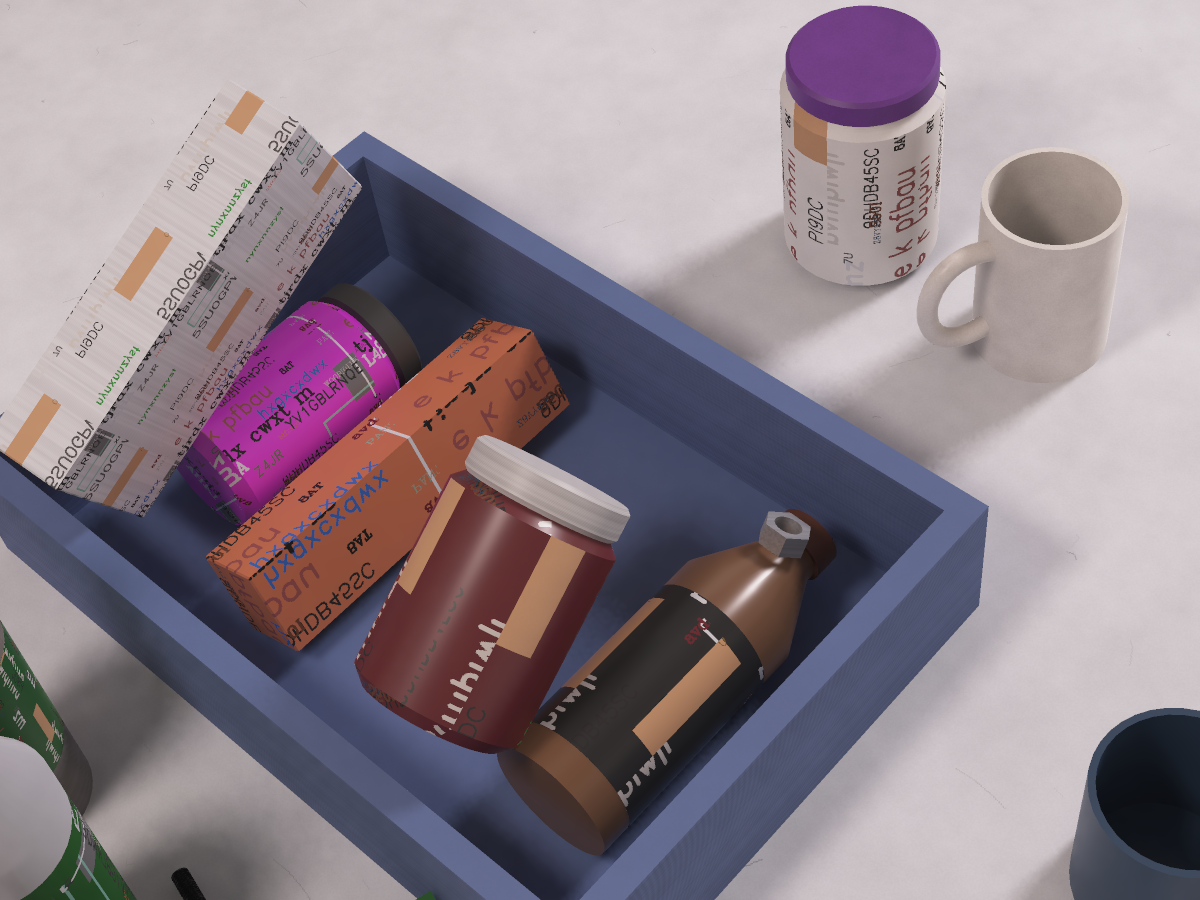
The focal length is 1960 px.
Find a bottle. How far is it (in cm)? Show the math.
Location: (661, 689)
Edge pixels: (538, 815), (818, 522)
Size in pixels = sqrt((818 - 538)**2 + (815 - 522)**2) = 405 px
True size ~ 17.3 cm
Distance from the camera = focal length * true size / size in pixels = 1960 * 17.3 / 405 = 83.7 cm
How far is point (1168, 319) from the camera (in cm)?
95.9
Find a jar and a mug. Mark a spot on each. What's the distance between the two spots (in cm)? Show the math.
Jar: at (298, 399), depth ~ 89.9 cm
Mug: at (1033, 284), depth ~ 89.1 cm
Difference in the image plane ~ 34.0 cm
Depth difference = 89.9 - 89.1 = 0.8 cm
Straight-line distance = sqrt(difference in the image plane**2 + depth difference**2) = sqrt(34.0**2 + 0.8**2) = 34.0 cm
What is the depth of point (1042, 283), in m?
0.89
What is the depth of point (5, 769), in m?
0.68
